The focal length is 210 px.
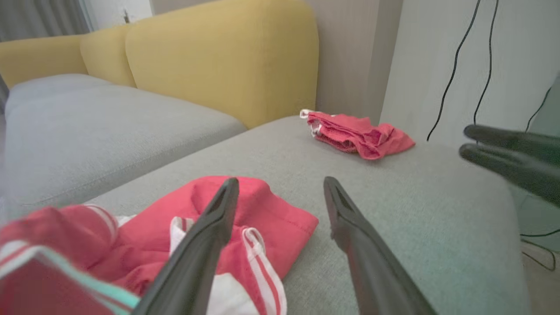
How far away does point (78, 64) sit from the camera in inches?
72.33

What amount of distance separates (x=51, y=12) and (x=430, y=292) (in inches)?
147.43

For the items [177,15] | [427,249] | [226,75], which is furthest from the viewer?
[177,15]

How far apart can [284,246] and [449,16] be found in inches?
36.99

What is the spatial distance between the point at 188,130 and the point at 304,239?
0.479m

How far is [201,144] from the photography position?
0.549 metres

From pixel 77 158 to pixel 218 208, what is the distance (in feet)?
1.704

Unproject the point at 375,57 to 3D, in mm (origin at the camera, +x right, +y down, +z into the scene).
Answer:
(322, -369, 710)

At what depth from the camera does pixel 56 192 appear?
14.21 inches

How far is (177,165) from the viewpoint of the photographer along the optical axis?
350 mm

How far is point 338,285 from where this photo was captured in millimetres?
172

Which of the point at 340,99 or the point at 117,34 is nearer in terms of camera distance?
the point at 340,99

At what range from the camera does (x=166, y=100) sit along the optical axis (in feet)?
2.637

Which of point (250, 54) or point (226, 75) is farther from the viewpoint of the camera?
point (226, 75)

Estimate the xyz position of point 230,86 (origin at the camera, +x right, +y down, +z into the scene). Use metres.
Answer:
(-0.163, -0.262, 0.698)

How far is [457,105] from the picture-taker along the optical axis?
0.757m

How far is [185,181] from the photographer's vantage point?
0.973 ft
